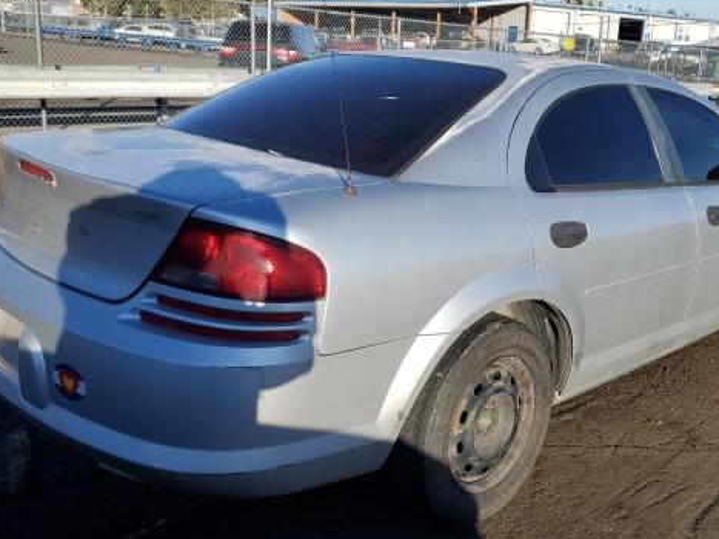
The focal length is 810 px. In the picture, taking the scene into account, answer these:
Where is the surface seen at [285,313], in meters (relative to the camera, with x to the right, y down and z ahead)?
(-0.20, 0.12, 2.24)

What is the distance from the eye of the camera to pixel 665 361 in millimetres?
4549

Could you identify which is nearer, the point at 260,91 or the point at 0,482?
the point at 0,482

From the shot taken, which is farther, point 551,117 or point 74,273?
point 551,117

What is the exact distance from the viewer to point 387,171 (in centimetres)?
273

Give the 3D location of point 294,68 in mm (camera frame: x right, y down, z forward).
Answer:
(-311, -968, 3879)

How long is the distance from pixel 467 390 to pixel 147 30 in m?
10.4

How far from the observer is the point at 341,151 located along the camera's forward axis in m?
2.93

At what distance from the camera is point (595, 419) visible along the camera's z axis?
12.5 feet

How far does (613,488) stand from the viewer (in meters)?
3.22

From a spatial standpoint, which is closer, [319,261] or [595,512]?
[319,261]

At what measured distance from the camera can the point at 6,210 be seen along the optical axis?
296cm

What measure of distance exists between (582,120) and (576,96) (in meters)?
0.11

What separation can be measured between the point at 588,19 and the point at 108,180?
41.2m

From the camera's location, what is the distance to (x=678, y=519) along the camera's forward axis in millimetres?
3029

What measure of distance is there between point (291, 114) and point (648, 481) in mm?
2076

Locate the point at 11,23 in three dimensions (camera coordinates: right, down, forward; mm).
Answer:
(-4283, -3028, 10024)

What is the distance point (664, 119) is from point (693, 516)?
180cm

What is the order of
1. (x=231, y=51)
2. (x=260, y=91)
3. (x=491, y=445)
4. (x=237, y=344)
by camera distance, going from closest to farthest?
(x=237, y=344) → (x=491, y=445) → (x=260, y=91) → (x=231, y=51)

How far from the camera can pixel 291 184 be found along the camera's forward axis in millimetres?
2520

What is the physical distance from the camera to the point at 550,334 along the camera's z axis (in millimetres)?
3128

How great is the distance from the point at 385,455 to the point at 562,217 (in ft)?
3.66

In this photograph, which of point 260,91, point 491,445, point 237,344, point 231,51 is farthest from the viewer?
point 231,51
